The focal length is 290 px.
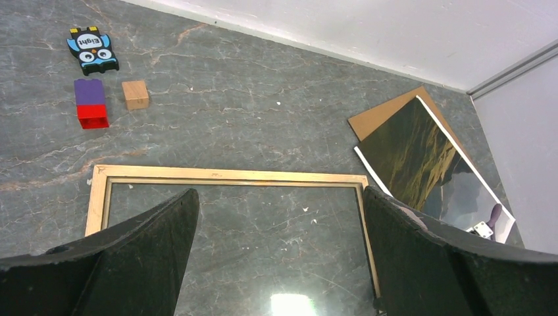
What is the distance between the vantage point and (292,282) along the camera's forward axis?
425 millimetres

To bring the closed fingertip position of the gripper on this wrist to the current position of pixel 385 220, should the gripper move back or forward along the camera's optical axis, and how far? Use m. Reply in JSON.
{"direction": "back", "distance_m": 0.032}

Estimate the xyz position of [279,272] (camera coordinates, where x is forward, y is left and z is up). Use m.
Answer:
(0.422, 0.006, -0.170)

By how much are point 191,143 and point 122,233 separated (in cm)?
36.5

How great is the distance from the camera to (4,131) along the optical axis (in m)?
0.35

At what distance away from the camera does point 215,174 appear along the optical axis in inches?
16.40

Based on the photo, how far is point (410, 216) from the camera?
10.1 centimetres

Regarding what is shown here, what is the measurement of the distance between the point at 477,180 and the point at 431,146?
0.15m

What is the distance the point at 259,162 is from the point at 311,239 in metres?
0.15

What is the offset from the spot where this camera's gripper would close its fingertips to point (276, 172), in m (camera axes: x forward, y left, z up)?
(0.313, 0.010, -0.003)

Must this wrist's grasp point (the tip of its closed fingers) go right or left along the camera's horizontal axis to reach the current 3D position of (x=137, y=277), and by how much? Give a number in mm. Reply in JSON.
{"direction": "left", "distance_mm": 43}

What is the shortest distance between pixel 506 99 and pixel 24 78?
1.06m

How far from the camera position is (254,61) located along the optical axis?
0.55 m

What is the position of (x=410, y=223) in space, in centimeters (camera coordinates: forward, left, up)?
(9.5, -4.3, -2.2)

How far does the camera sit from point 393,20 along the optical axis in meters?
0.60

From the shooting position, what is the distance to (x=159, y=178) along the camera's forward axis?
0.39 metres

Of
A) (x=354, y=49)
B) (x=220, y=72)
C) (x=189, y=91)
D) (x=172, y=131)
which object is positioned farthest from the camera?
(x=354, y=49)

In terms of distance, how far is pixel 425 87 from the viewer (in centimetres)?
75.4

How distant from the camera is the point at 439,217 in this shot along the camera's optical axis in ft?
1.95

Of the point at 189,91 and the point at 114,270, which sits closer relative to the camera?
the point at 114,270

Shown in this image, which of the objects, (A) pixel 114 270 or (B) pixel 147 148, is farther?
(B) pixel 147 148

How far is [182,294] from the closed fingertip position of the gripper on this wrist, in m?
0.29

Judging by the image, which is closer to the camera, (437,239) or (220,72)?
(437,239)

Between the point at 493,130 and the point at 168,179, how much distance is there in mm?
867

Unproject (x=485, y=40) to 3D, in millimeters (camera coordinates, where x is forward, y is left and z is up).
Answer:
(669, -481, 281)

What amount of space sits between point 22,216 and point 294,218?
1.149ft

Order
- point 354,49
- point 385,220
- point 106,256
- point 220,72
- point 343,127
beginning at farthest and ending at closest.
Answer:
point 354,49
point 343,127
point 220,72
point 385,220
point 106,256
